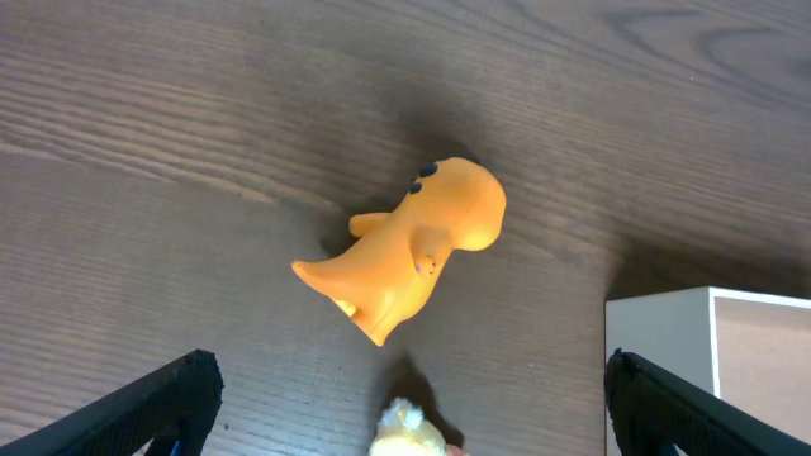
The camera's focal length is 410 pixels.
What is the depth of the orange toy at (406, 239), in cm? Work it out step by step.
Physical size ≈ 12.8 cm
Opposite edges: (337, 303), (484, 168)
Size in pixels = √((484 − 337)² + (303 − 168)²) = 200 px
Distance from the camera = focal length × physical size ÷ size in pixels = 410 × 12.8 ÷ 200 = 26.2 cm
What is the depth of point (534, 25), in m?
0.382
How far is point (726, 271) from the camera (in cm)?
34.2
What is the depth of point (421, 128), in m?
0.341
